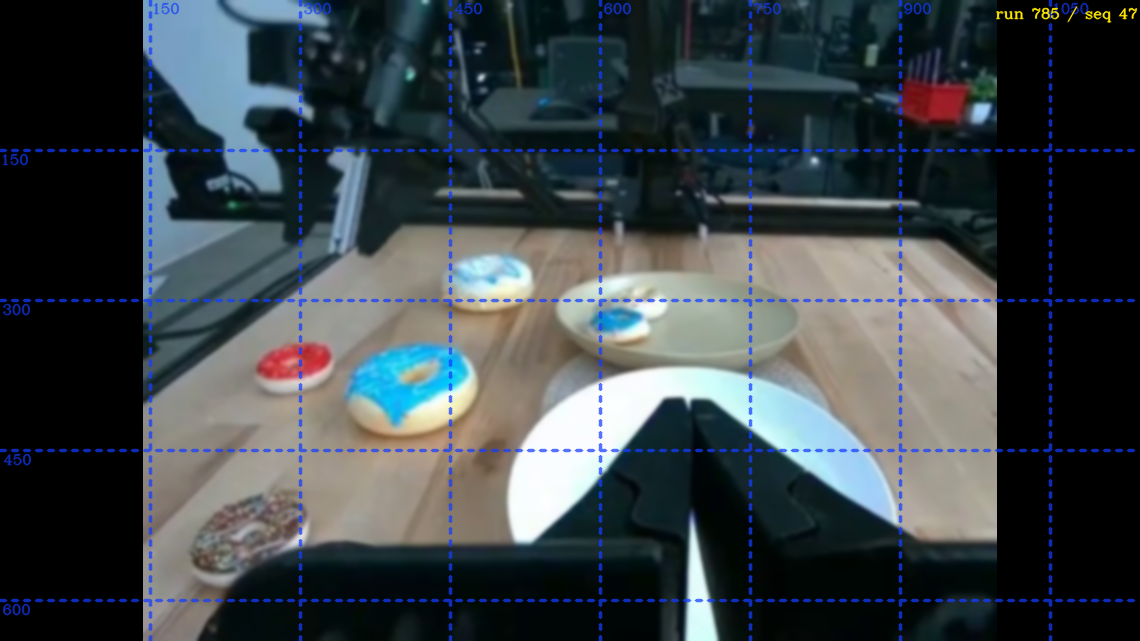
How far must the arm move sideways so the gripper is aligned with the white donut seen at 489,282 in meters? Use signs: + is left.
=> 0.147
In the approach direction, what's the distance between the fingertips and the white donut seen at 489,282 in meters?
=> 0.408
